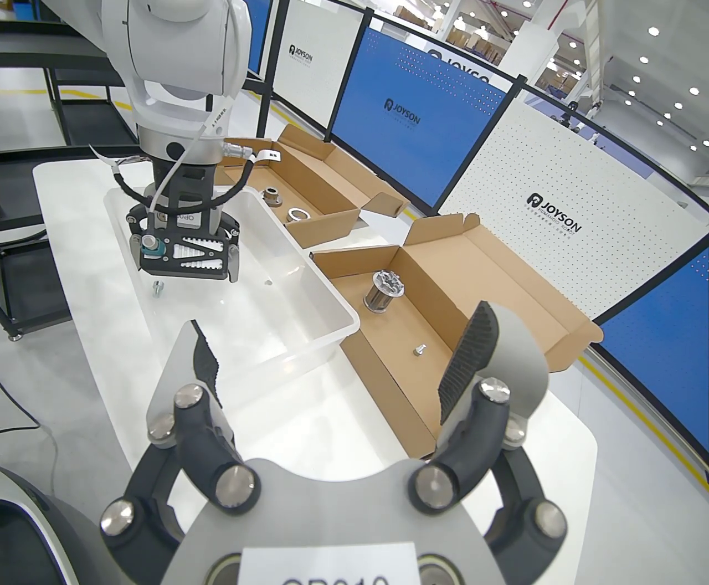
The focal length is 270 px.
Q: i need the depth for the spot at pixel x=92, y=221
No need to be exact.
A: The camera is 37 cm from the spot at pixel x=92, y=221.
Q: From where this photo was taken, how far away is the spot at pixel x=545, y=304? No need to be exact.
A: Around 52 cm.
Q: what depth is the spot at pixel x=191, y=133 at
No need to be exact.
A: Maybe 22 cm.
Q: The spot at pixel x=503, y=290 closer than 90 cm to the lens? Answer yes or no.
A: Yes.
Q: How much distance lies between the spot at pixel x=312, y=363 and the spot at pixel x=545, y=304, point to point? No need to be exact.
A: I get 48 cm.
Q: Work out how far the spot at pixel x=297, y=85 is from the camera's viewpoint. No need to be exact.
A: It's about 287 cm away.
